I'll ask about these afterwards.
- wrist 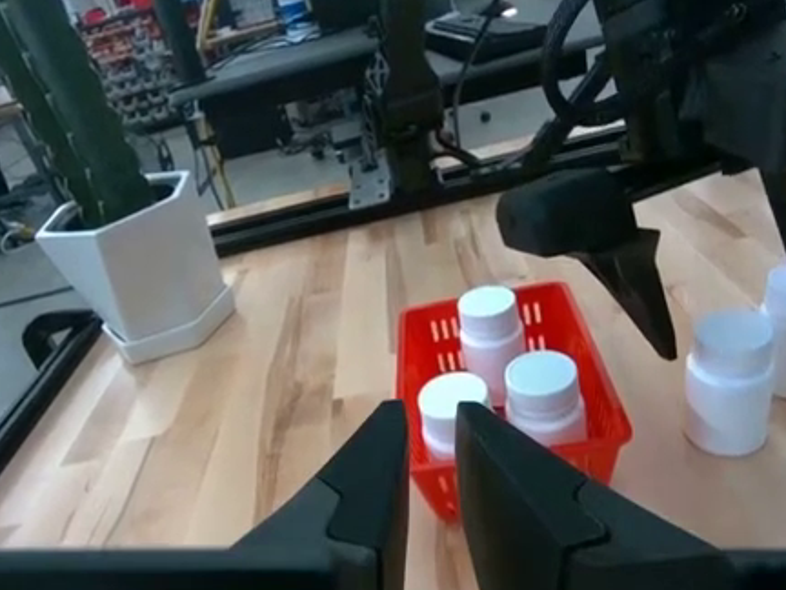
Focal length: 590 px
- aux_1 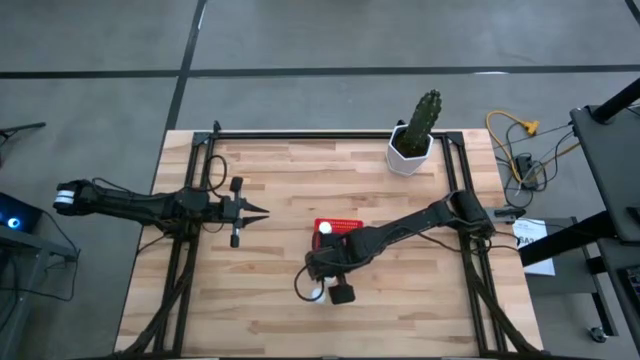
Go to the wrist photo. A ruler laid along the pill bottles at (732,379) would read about 79 mm.
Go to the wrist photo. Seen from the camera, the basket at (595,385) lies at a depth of 309 mm.
